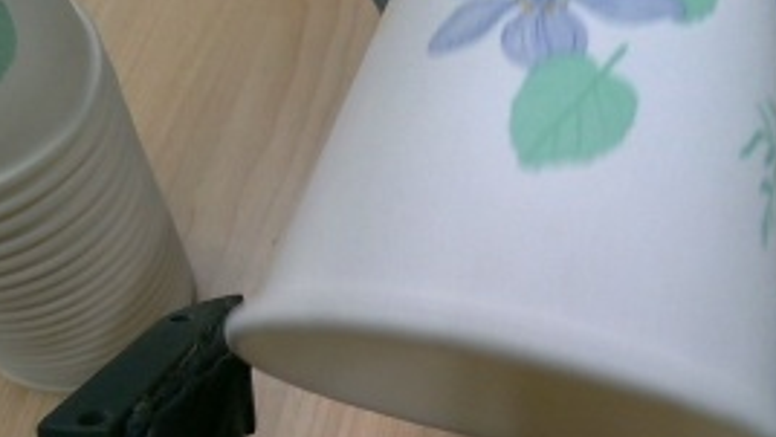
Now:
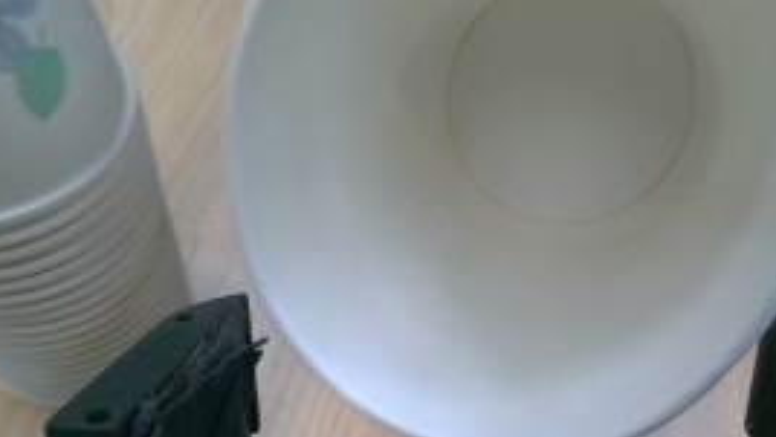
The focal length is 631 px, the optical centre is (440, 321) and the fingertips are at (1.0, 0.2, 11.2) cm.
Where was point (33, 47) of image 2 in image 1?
out of view
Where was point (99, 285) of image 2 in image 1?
[87, 262]
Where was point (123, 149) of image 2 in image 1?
[92, 111]
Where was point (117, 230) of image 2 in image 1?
[97, 202]
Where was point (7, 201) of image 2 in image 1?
out of view
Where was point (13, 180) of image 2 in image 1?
out of view
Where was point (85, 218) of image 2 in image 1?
[58, 191]
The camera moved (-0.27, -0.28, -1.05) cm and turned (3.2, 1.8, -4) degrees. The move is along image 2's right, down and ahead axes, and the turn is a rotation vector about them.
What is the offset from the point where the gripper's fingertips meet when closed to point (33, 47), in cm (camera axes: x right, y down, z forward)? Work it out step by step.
Same point in image 1: out of view, so can't triangulate
Estimated depth ~ 11.5 cm
Right of the camera = (x - centre x) * depth / focal length = (33 - 440) * 11.5 / 631 = -7.4 cm
Down from the camera = (y - centre y) * depth / focal length = (47 - 321) * 11.5 / 631 = -5.0 cm
Offset = (right, down, depth) - fingertips = (-7.4, -5.0, 11.5) - (1.0, 0.2, 11.2) = (-8.4, -5.2, 0.3) cm
Between the fingers? no
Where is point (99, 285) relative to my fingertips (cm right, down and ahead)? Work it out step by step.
Same point in image 1: (87, 262)
Lens distortion: small
Corrected for the turn = (87, 262) rotated by (-3.2, -1.8, 4) degrees = (66, 271)
Disparity in x = 66 - 99 = -33 px
Pixels from centre = 66 - 440 = -374 px
Depth = (focal length * move right - pixels from centre * move ahead) / disparity = (631 * (-0.27) - (-374) * (-1.05)) / (-33) = (-170.37 - 392.7) / (-33) = -563.07 / (-33) = 17.1 cm
Right of the camera = (x - centre x) * depth / focal length = (99 - 440) * 17.1 / 631 = -9.2 cm
Down from the camera = (y - centre y) * depth / focal length = (285 - 321) * 17.1 / 631 = -1.0 cm
Offset = (right, down, depth) - fingertips = (-9.2, -1.0, 17.1) - (1.0, 0.2, 11.2) = (-10.2, -1.2, 5.9) cm
Between the fingers? no
